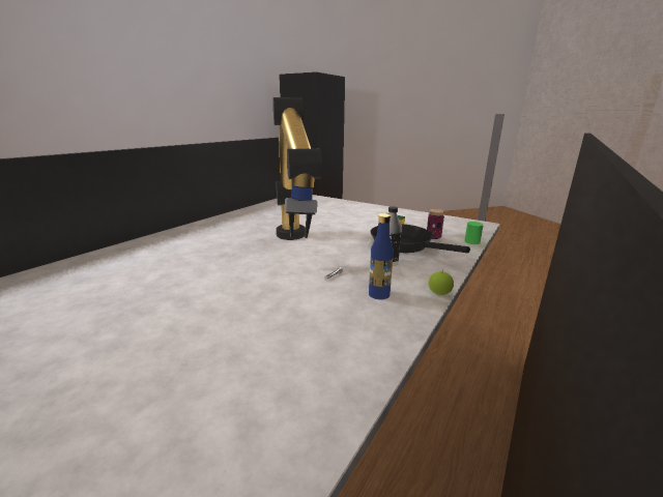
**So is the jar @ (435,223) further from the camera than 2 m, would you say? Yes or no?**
no

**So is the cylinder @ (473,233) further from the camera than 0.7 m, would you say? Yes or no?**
yes

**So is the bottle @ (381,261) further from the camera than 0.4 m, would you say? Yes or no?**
yes

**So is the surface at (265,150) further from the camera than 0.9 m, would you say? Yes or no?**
yes

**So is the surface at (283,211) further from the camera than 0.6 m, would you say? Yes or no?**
yes

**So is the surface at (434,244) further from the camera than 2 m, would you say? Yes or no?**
no

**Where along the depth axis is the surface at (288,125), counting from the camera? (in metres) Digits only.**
1.14

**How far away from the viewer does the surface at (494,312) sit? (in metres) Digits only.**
2.27

